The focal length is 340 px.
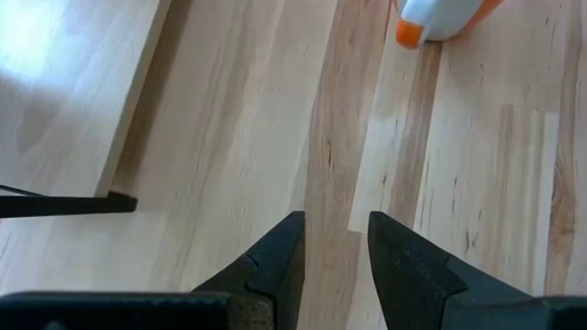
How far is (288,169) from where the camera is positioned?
9.88 inches

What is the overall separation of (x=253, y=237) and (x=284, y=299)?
0.608 ft

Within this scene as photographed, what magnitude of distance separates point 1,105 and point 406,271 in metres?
0.290

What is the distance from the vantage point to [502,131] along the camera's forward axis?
0.770ft

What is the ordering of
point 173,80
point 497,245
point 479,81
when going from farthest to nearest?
1. point 173,80
2. point 479,81
3. point 497,245

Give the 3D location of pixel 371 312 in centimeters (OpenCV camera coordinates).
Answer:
(5.2, 9.8, 22.1)

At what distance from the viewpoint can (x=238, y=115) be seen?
0.266 metres

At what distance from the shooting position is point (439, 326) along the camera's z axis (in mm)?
61

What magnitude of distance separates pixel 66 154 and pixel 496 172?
29.0 cm

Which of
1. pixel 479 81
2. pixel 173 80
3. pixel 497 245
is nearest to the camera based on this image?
pixel 497 245

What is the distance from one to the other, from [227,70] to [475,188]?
0.676 ft

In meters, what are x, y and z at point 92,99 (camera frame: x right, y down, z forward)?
(-0.135, -0.045, 0.235)

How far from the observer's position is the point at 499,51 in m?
0.248

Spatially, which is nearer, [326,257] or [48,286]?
[326,257]

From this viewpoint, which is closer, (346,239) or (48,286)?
(346,239)

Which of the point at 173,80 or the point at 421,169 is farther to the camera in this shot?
the point at 173,80

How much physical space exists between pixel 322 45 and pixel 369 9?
4.8 centimetres

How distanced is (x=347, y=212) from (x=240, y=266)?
6.94 inches

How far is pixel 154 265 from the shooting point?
0.250m

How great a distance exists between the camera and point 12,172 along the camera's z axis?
0.758 feet

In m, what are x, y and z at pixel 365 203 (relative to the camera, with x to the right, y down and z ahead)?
(0.051, 0.027, 0.238)

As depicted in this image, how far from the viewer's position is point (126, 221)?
0.260 m

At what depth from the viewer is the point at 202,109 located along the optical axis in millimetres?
271
